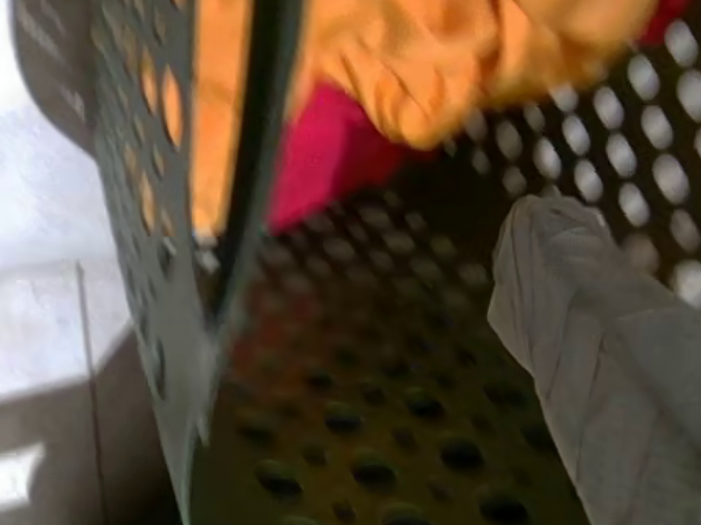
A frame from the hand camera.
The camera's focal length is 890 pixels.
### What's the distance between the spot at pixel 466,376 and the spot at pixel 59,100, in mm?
Looks like 297 mm.

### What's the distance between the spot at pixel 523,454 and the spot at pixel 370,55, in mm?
Looks like 171 mm.

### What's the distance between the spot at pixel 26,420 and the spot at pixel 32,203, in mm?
Looks like 161 mm.

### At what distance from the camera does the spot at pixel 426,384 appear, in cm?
I'd say 40.4 cm.

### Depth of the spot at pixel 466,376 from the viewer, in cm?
That's 41.0 cm.

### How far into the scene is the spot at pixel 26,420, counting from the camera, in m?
That's 0.598 m.

